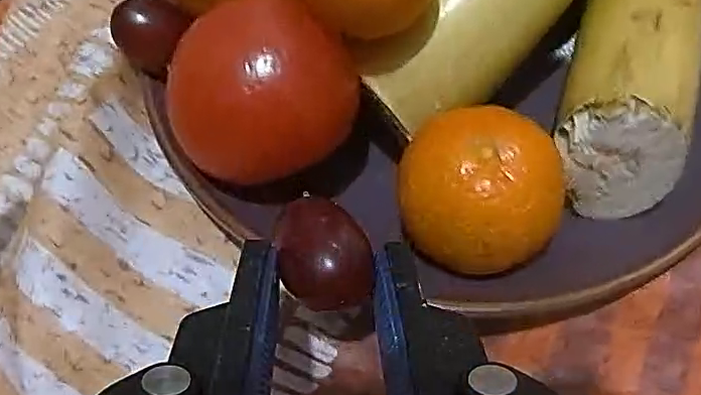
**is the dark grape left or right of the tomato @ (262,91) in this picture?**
Left.

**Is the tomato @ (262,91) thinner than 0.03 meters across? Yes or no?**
No.

